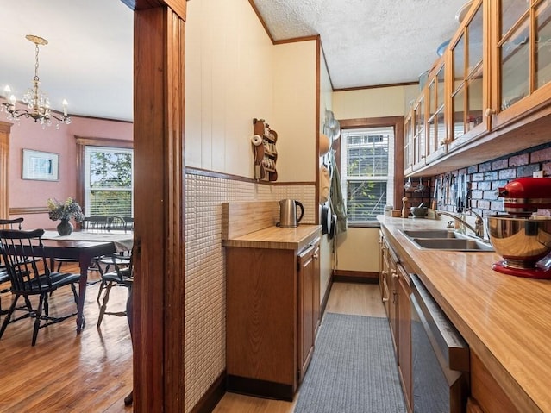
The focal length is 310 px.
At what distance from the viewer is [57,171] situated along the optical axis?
4963 millimetres

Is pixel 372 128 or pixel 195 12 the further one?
pixel 372 128

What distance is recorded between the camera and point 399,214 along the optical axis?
12.1 feet

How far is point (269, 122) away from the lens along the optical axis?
8.99 ft

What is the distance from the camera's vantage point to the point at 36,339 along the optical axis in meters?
2.41

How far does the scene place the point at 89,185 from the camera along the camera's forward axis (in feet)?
17.5

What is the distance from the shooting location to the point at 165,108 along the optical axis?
4.17 feet

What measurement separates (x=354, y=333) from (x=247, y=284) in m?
1.30

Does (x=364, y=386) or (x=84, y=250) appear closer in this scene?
(x=364, y=386)

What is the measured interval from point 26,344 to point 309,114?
9.68 feet

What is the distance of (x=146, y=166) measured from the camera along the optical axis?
51.2 inches

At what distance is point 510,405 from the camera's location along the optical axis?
0.53m

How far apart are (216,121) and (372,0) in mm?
1640

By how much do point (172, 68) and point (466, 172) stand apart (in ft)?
7.99

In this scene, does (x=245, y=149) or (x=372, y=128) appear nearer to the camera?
(x=245, y=149)

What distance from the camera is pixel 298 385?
72.3 inches

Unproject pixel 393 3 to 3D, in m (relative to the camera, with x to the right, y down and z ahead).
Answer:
(0.91, -1.57, 2.36)

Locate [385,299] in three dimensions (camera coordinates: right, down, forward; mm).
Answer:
(936, 795, 2608)

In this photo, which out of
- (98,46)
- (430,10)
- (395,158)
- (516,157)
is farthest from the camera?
(395,158)

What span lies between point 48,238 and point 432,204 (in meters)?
4.28

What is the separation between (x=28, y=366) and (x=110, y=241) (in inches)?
46.3

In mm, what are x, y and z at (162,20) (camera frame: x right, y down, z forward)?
(-467, -770, 1264)

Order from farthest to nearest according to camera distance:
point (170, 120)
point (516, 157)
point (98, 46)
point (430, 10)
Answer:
point (98, 46), point (430, 10), point (516, 157), point (170, 120)
